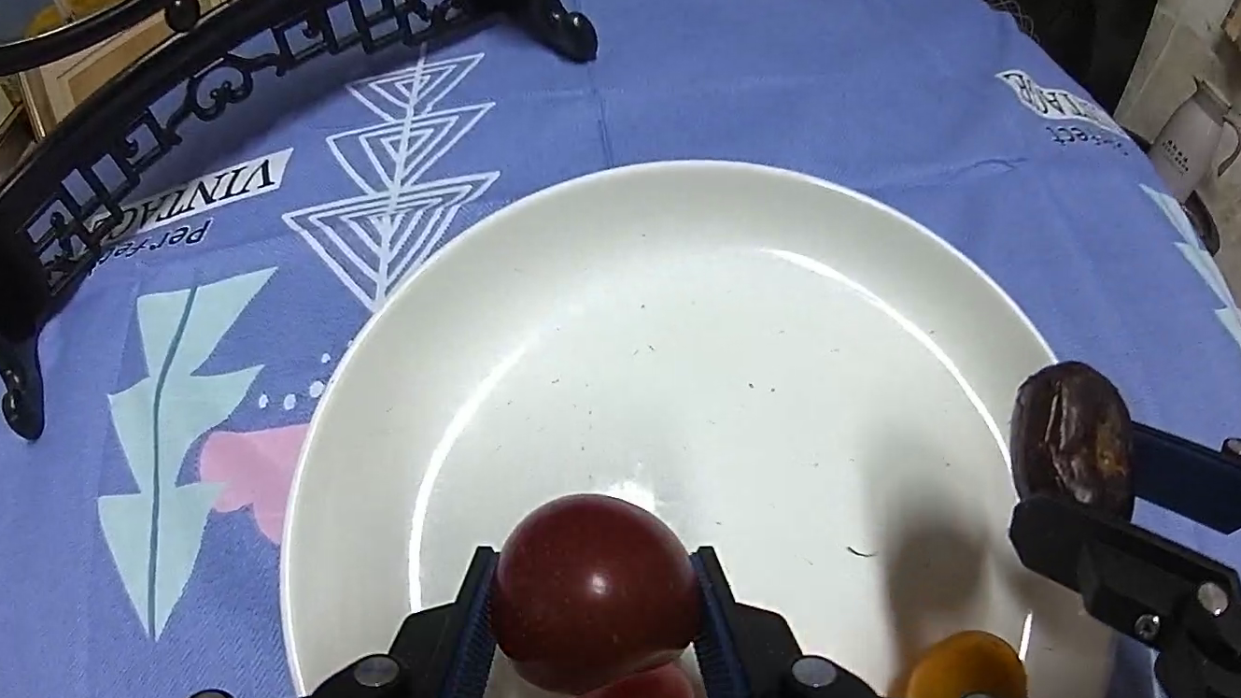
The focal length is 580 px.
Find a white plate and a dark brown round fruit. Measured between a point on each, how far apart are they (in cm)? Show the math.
White plate: at (753, 353), depth: about 18.6 cm
Dark brown round fruit: at (598, 590), depth: about 9.5 cm
Gap across the image: about 7.4 cm
Depth gap = 18.6 - 9.5 = 9.1 cm
Total distance = sqrt(gap across the image^2 + depth gap^2) = sqrt(7.4^2 + 9.1^2) = 11.7 cm
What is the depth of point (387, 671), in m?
0.07
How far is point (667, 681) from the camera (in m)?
0.13
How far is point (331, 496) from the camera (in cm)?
14.7
